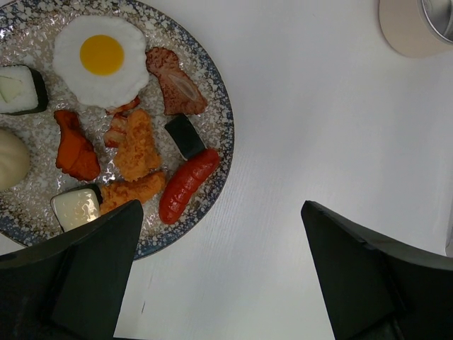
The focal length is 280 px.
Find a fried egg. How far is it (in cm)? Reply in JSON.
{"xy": [100, 58], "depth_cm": 25.8}
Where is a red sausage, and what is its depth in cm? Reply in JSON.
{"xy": [197, 169], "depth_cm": 28.3}
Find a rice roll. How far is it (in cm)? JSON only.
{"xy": [23, 86], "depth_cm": 24.7}
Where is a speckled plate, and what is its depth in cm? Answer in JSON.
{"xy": [30, 24], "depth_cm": 25.7}
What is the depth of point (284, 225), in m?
0.351
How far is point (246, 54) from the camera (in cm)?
31.1
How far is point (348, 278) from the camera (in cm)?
9.7
